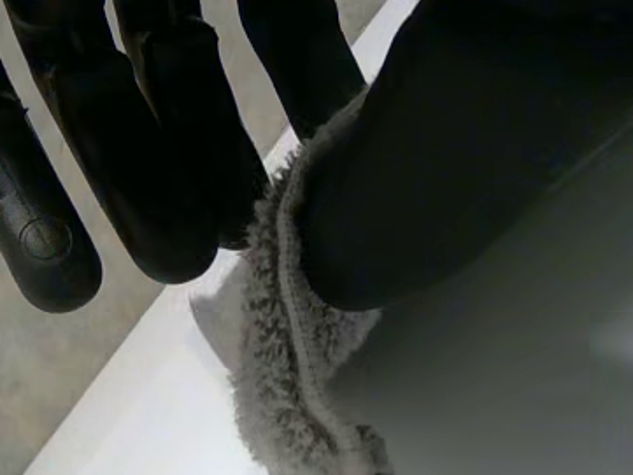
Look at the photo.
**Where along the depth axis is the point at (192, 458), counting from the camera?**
About 36.2 centimeters

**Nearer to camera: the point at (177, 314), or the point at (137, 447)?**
The point at (137, 447)

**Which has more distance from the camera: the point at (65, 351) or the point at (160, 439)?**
The point at (65, 351)

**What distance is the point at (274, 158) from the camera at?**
About 64.5 centimeters

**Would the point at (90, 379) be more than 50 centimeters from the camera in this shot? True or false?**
True

